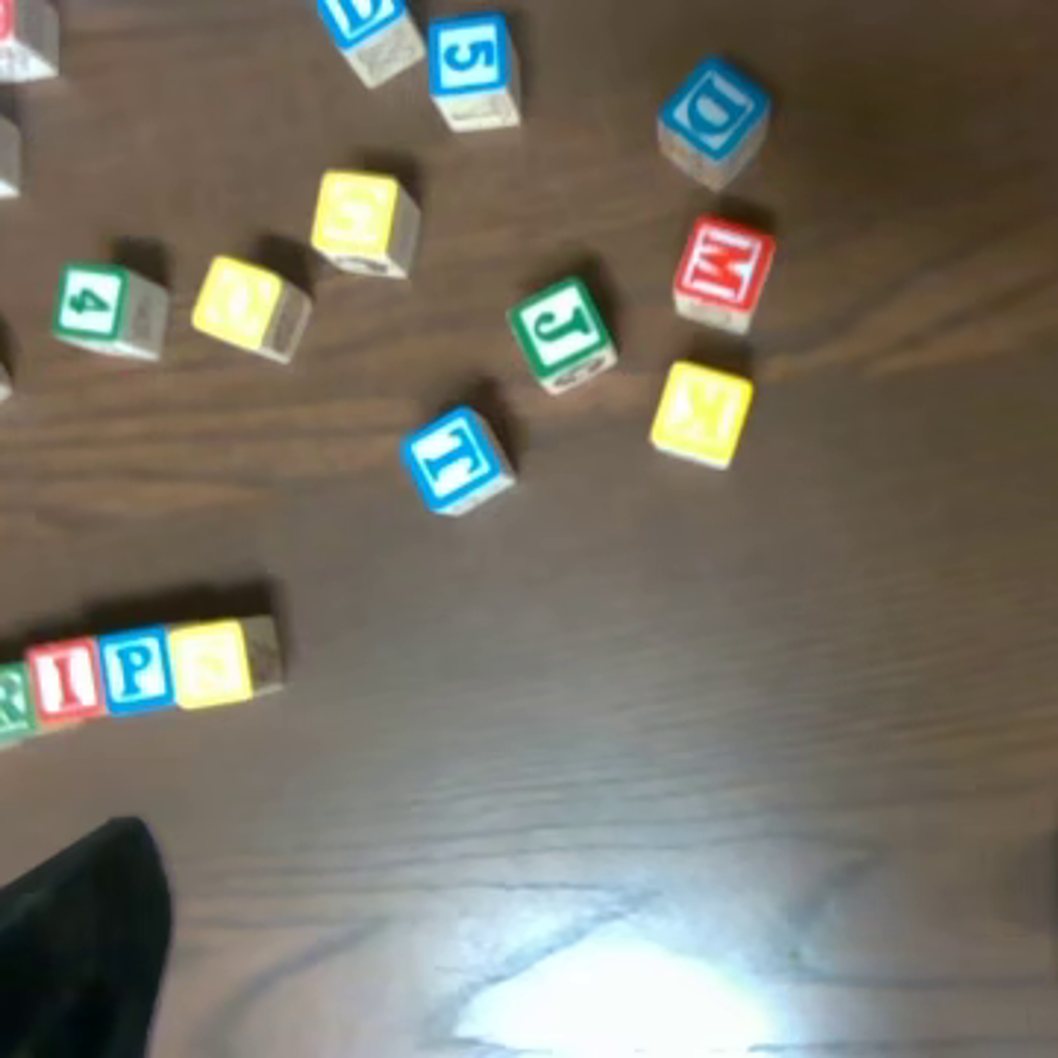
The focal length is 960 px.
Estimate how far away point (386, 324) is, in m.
0.392
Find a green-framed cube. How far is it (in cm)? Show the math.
Position in the image: (562, 336)
Edges: (541, 291), (585, 380)
Apparent size = √((585 - 541)² + (380 - 291)²) = 99 px
True size ≈ 3.7 cm
Distance from the camera = focal length · true size / apparent size = 960 · 3.7 / 99 = 35.9 cm
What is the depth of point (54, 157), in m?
0.414
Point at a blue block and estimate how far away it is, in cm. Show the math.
Position in the image: (133, 650)
Edges: (130, 633), (143, 712)
Apparent size = √((143 - 130)² + (712 - 633)²) = 80 px
True size ≈ 3.1 cm
Distance from the camera = focal length · true size / apparent size = 960 · 3.1 / 80 = 37.2 cm
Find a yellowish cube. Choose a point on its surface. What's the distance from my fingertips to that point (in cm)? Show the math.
Where the fingertips would meet: pixel (588, 875), depth ≈ 9.5 cm
Yellowish cube: pixel (706, 395), depth ≈ 34.3 cm
Forward = object depth - fingertip depth = 34.3 - 9.5 = 24.8 cm
Right of the fingertips ≈ 4.2 cm
Down from the fingertips ≈ -8.1 cm
Distance = √(forward² + right² + down²) = √(24.8² + 4.2² + (-8.1)²) = 26.4 cm
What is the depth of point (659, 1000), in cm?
36.6
